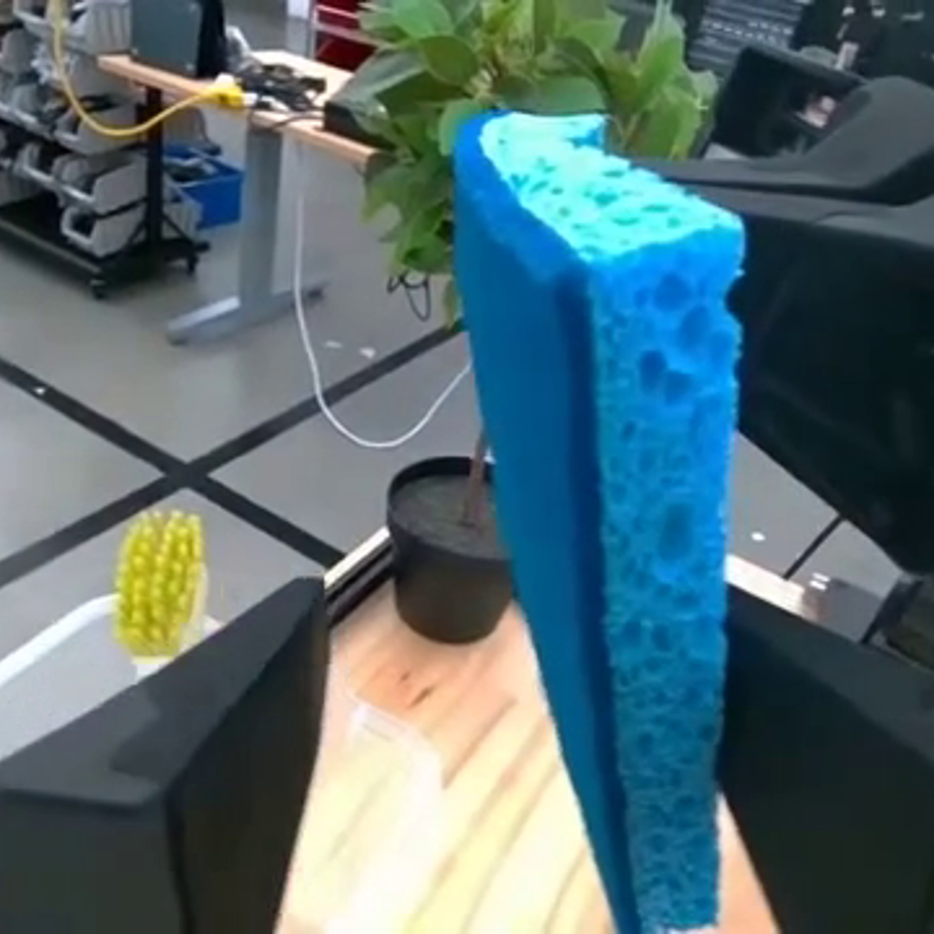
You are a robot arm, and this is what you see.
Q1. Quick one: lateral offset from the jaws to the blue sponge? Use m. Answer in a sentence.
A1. I'd say 0.003 metres right.

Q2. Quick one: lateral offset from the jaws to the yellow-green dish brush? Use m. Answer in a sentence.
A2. I'd say 0.129 metres left.

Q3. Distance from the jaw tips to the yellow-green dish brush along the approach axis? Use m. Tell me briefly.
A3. 0.228 metres from the fingertips.

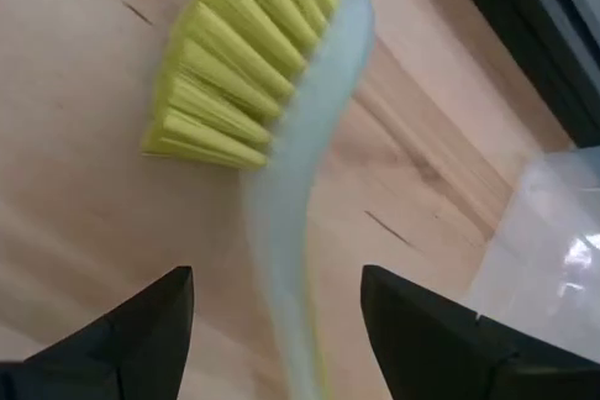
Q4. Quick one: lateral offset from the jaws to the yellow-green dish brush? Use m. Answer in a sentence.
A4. I'd say 0.004 metres left.

